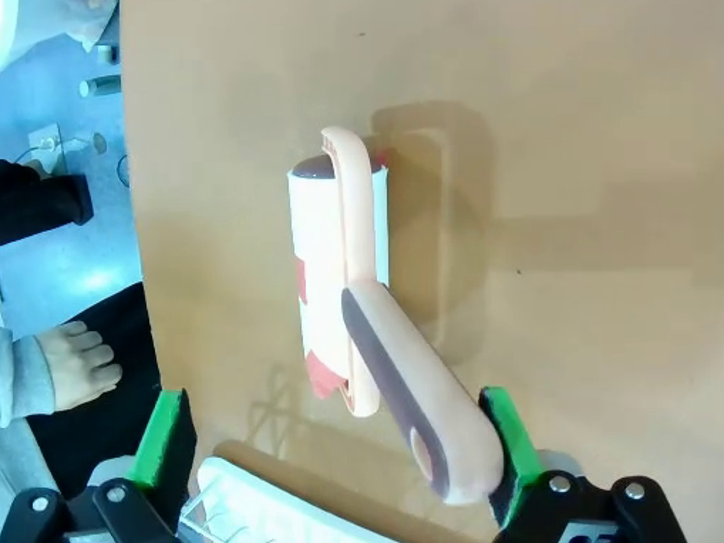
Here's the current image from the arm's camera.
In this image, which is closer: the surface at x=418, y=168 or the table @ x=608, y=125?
the table @ x=608, y=125
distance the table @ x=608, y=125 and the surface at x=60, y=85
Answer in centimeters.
approx. 204.5 centimetres
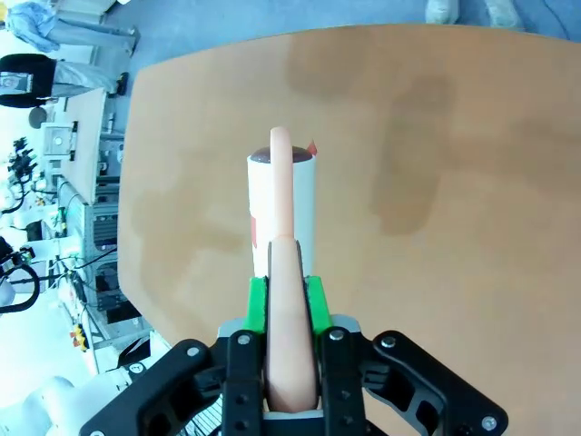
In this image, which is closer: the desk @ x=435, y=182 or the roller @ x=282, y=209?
the roller
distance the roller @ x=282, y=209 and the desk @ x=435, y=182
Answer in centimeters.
approx. 18.5 centimetres
